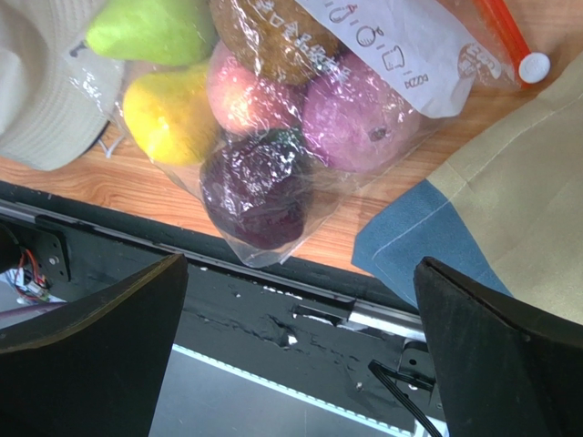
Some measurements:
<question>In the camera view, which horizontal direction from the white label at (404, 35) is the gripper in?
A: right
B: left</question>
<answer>B</answer>
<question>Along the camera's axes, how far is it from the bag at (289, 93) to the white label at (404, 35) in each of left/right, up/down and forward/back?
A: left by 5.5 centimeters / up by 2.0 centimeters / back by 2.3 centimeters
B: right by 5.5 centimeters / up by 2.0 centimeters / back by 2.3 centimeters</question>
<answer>B</answer>
